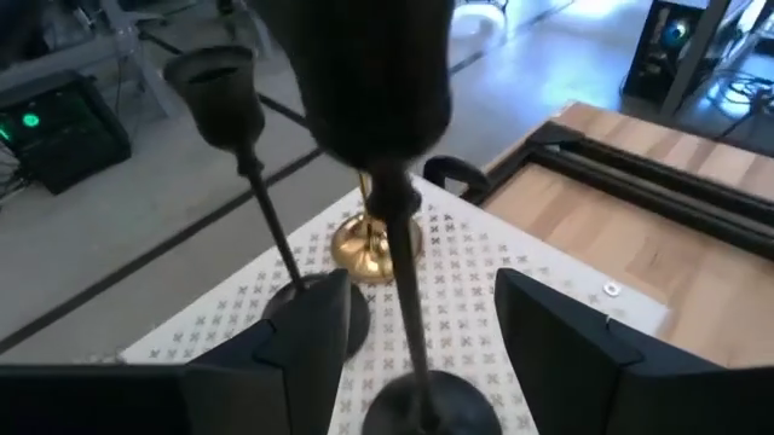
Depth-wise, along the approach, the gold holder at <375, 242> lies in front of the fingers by 6.2 in.
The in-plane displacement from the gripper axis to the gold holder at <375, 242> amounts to 0.8 in to the left and 2.1 in down.
